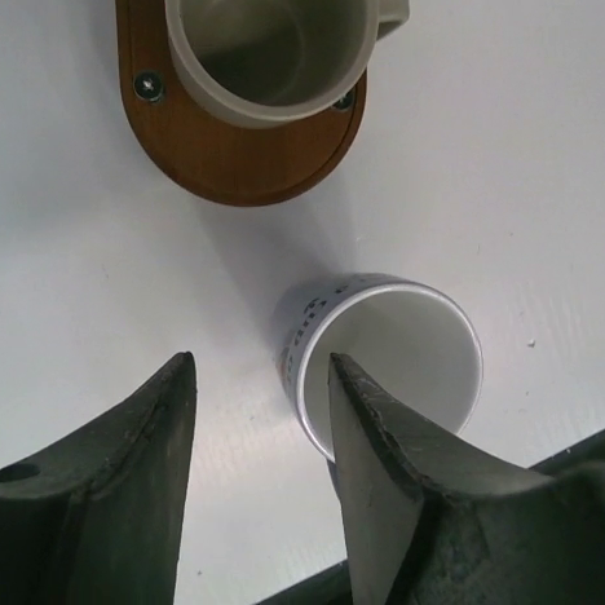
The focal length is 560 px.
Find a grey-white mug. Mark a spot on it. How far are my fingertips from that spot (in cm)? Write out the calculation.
Where the fingertips would meet: at (262, 362), depth ~ 14.9 cm
Grey-white mug: at (270, 42), depth ~ 21.8 cm
Ahead = object depth - fingertip depth = 21.8 - 14.9 = 6.9 cm
Right of the fingertips ~ 0.3 cm
Down from the fingertips ~ -11.8 cm
Total distance = sqrt(ahead**2 + right**2 + down**2) = sqrt(6.9**2 + 0.3**2 + (-11.8)**2) = 13.7 cm
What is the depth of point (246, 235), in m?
0.259
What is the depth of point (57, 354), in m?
0.250
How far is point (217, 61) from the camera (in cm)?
21.9
